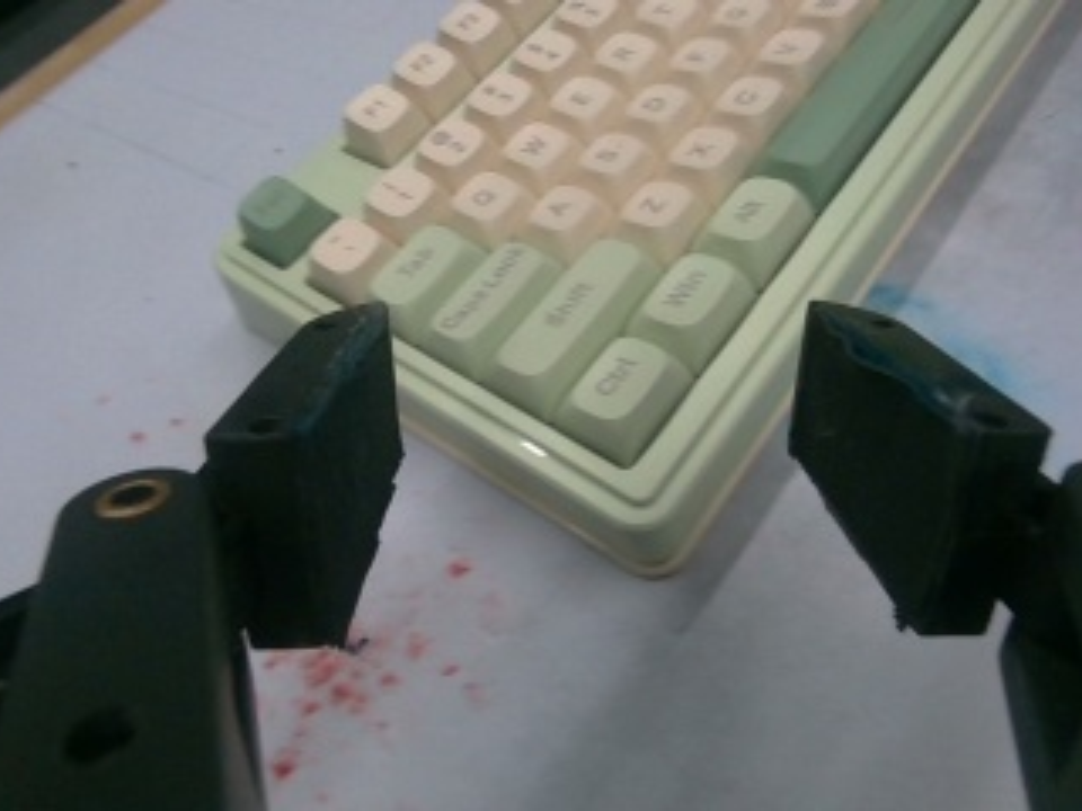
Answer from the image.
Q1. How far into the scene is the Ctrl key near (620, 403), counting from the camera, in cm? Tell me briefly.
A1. The estimated depth of the Ctrl key near (620, 403) from the camera is 13.3 cm.

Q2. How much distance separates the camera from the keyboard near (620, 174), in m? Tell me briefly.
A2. Along the camera's viewing axis, the keyboard near (620, 174) is 0.163 m out.

